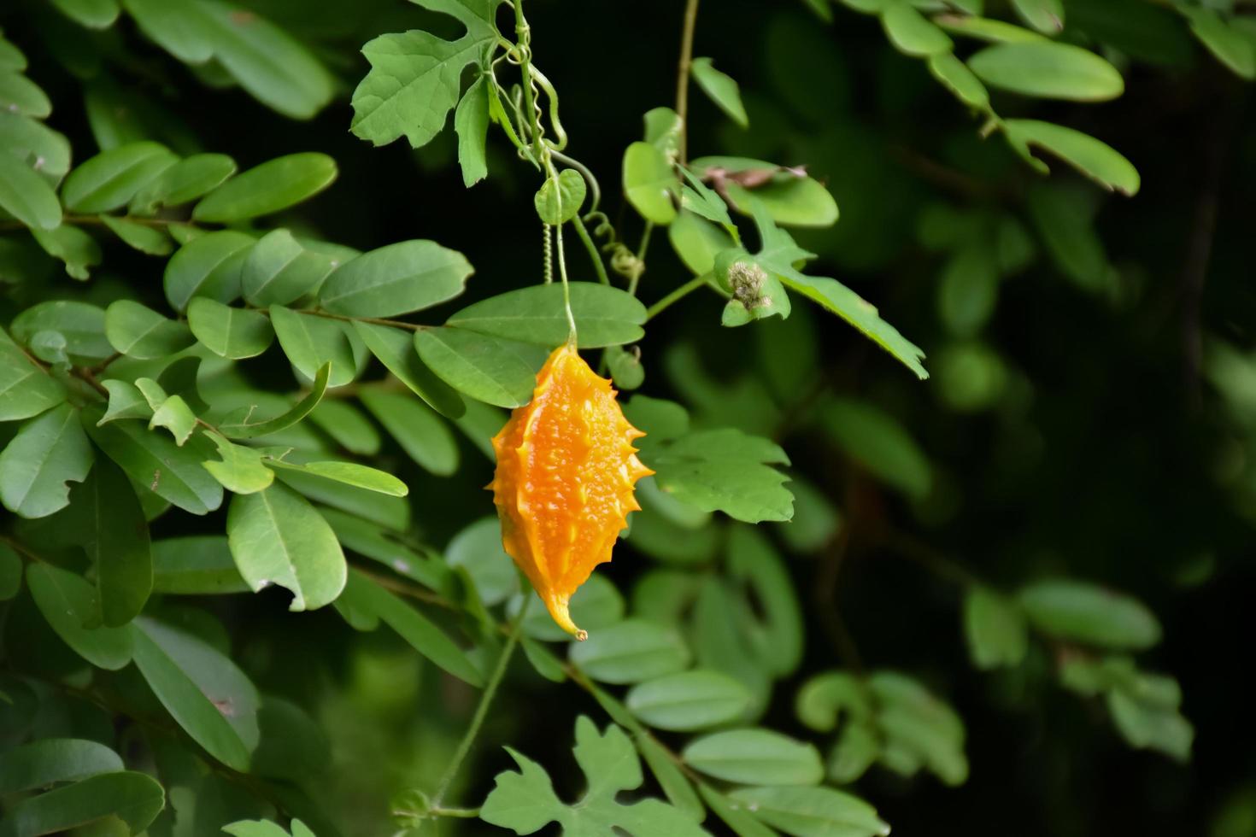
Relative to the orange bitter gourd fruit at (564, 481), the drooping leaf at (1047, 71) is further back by eleven centimetres.
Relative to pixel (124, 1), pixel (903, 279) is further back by sixteen centimetres.
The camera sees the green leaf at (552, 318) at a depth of forty-two centimetres.
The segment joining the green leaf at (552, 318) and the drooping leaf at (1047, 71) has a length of seventeen centimetres.
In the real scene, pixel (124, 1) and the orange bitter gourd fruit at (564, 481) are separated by twenty centimetres, point to point.
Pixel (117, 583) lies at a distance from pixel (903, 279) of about thirty-three centimetres.
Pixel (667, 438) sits forty-five centimetres from the camera.
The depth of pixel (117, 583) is thirty-nine centimetres.
